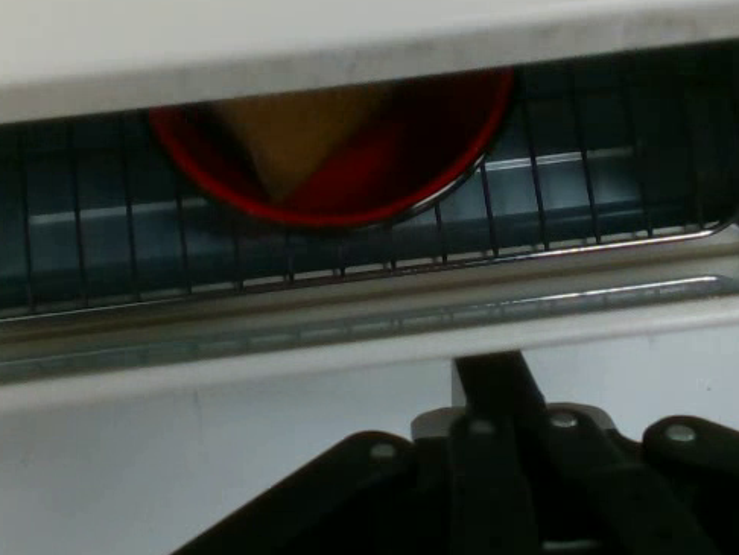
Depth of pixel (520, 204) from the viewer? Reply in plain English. 425 mm.
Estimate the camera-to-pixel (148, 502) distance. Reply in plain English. The camera is 426 mm from pixel (148, 502).
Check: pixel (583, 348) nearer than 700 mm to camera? yes
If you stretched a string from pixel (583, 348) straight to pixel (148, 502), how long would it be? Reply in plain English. roughly 216 mm
